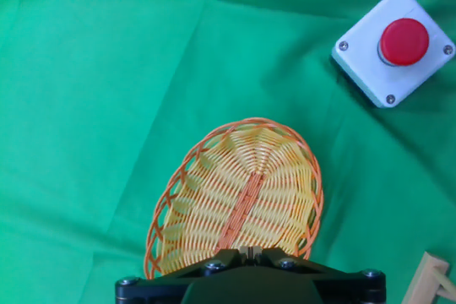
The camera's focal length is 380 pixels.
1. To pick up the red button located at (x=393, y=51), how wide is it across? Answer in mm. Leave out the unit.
34
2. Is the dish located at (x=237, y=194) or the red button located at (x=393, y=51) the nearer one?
red button
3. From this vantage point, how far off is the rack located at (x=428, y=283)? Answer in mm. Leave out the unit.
377
